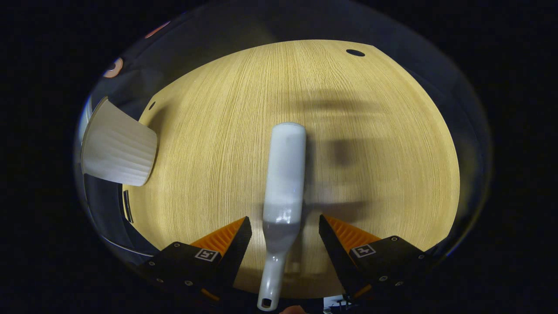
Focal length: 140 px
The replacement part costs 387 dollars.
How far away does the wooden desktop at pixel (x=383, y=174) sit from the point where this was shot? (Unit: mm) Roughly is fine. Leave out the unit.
145
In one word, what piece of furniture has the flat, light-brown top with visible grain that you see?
Table
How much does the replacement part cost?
The replacement part costs 387 dollars.
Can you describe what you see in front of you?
I see a light, wood-grained surface with a pale grey, long-handled object lying on it near my black and orange fingers. A white, ribbed, cup-shaped item is off to the left, and the surroundings are dark.
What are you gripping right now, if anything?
Nothing appears to be gripped.
